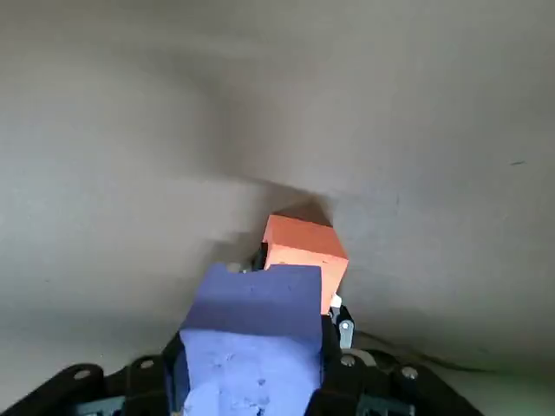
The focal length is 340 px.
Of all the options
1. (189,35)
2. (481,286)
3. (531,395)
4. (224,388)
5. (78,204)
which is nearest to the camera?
(224,388)

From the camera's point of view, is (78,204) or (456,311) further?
(456,311)

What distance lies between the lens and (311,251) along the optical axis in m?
0.23

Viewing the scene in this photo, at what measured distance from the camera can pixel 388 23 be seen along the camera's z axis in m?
0.25

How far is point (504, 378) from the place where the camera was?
37.2 cm

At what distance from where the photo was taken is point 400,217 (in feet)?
0.99

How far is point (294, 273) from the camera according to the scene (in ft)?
0.54

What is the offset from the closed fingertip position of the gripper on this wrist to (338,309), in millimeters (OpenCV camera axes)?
(59, 29, 125)

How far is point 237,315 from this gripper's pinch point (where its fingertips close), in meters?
0.03

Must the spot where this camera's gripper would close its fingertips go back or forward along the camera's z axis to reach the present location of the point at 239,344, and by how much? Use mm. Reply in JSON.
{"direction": "back", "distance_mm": 31}

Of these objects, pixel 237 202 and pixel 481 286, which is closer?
pixel 237 202

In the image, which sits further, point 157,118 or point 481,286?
point 481,286

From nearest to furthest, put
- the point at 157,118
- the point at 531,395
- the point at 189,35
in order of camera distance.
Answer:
the point at 189,35
the point at 157,118
the point at 531,395

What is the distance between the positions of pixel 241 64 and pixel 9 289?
1.010 ft

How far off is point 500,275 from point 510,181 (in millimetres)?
96

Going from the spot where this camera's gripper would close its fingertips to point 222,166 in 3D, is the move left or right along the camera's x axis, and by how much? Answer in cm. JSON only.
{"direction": "left", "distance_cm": 3.9}

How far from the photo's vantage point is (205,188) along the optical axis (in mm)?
290

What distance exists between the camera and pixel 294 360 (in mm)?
122

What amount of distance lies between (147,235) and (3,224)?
13.0 centimetres

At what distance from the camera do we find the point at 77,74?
0.842 feet

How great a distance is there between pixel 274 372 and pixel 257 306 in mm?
27

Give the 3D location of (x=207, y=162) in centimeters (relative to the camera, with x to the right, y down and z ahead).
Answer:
(-6.0, -4.0, 28.2)

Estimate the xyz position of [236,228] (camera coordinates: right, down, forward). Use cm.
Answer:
(-3.8, 1.7, 30.4)

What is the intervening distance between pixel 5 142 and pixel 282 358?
0.963 ft

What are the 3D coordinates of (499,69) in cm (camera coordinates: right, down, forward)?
(17.2, -10.9, 25.8)

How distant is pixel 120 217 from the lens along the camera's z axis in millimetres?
299

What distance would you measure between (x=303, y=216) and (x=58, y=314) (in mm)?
265
